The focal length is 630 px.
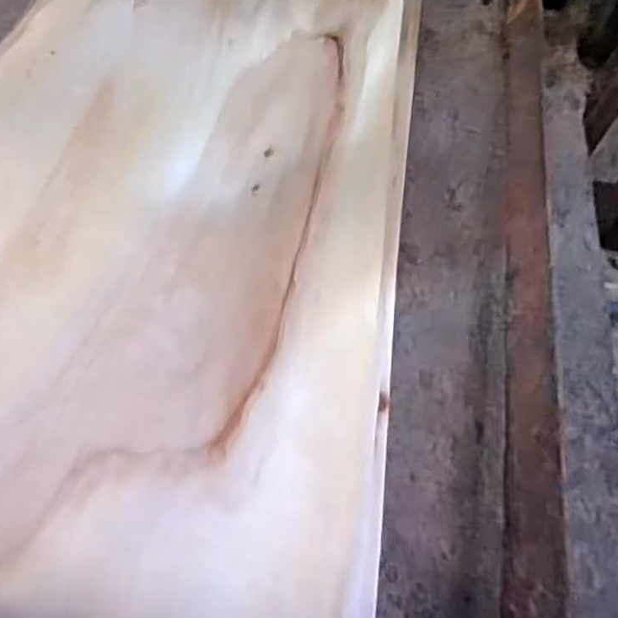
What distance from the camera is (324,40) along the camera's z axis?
0.996 m

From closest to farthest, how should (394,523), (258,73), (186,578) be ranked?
(186,578), (394,523), (258,73)

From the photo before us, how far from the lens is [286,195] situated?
0.809 meters

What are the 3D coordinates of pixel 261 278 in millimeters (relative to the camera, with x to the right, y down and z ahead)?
(-59, -36, 729)

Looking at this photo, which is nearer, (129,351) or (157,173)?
(129,351)

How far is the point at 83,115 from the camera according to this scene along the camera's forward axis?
840 mm

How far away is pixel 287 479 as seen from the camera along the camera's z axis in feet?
1.979

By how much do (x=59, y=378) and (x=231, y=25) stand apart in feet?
2.184

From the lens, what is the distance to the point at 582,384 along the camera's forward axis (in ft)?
2.633

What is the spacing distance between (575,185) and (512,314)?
0.921 ft

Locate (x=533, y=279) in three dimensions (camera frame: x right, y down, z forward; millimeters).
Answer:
(243, -37, 798)

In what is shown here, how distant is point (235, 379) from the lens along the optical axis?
64.7 centimetres

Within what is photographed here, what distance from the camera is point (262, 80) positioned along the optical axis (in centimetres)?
92.8

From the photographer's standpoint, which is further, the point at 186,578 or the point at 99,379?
the point at 99,379

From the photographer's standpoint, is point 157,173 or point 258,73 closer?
point 157,173

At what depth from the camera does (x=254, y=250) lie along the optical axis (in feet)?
2.476

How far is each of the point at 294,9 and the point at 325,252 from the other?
0.520 meters

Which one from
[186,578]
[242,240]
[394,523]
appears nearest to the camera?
[186,578]

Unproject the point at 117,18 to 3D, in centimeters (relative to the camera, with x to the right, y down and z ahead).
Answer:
(-31.2, -47.6, 96.8)

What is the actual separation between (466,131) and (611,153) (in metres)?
0.383

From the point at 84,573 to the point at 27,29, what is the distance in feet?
2.768

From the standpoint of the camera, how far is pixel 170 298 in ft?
2.303

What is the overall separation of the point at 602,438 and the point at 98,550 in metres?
0.533
